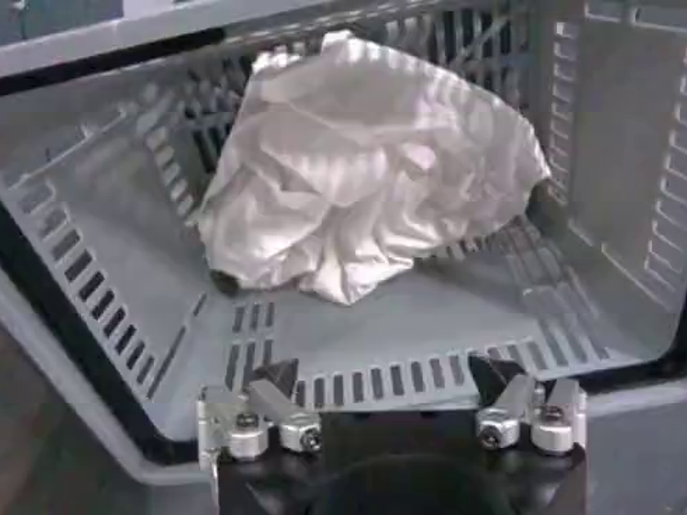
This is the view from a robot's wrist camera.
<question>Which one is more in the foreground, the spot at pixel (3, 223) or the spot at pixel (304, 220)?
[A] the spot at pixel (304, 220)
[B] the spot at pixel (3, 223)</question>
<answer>B</answer>
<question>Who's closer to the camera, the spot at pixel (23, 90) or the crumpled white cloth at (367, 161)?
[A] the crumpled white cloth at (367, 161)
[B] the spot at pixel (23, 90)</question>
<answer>B</answer>
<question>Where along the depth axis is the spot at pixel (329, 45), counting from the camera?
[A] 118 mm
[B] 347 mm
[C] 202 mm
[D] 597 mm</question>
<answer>B</answer>
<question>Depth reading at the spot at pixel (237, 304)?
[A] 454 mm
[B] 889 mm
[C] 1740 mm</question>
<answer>A</answer>
